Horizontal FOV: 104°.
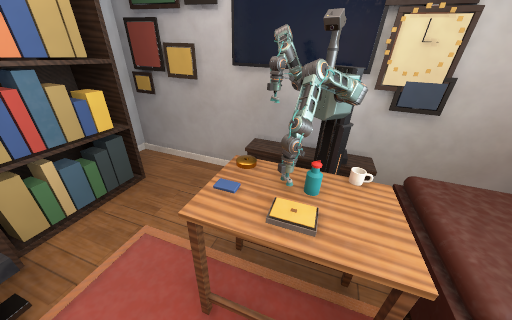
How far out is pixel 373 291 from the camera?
129.2 centimetres

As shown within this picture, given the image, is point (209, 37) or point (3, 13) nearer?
point (3, 13)

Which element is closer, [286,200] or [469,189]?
[286,200]

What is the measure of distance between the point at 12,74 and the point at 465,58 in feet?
10.015

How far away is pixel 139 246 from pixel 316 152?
1.551 m

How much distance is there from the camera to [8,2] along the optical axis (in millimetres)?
1151

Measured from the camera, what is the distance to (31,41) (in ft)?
4.157

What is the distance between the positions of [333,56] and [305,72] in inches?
18.89

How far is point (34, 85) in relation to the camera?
1.318 meters

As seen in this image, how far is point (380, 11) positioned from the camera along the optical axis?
4.878ft

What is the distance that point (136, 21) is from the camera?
2.208 m

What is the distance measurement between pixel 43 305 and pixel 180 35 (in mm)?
2401

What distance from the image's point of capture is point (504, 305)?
0.677 metres

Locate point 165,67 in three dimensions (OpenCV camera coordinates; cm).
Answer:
(-106.1, -108.4, 233.7)

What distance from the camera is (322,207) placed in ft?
2.704

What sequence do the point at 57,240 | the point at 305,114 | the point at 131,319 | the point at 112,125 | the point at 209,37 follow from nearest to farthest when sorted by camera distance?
the point at 305,114, the point at 131,319, the point at 57,240, the point at 112,125, the point at 209,37

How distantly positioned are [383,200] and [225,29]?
1987 mm

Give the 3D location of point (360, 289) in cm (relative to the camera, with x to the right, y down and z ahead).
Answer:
(68.1, 84.4, 130.0)

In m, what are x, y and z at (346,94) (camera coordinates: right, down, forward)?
(0.458, -0.332, 1.009)

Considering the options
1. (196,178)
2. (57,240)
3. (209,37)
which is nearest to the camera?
(57,240)

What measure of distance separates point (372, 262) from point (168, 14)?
8.664 ft

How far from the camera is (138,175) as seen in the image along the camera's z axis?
2.274 m

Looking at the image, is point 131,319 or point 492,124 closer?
point 131,319
